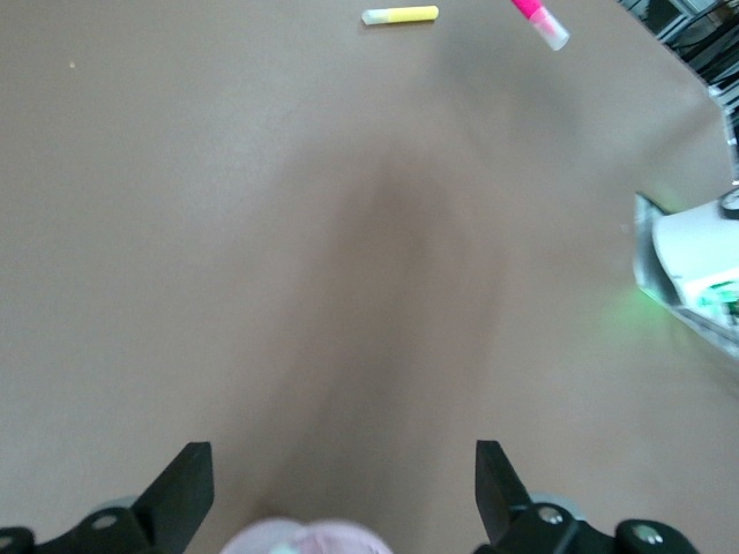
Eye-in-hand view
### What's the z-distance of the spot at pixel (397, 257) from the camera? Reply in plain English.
The distance from the camera to the spot at pixel (397, 257) comes out to 42.3 centimetres.

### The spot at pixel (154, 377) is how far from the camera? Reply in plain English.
From where the picture was taken, the spot at pixel (154, 377) is about 29.0 centimetres away.

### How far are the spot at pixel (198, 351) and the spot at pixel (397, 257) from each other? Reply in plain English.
The spot at pixel (198, 351) and the spot at pixel (397, 257) are 19.7 centimetres apart.

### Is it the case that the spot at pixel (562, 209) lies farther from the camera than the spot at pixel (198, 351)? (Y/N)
Y

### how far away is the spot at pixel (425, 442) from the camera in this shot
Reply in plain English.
Looking through the camera, the spot at pixel (425, 442) is about 36.3 centimetres away.

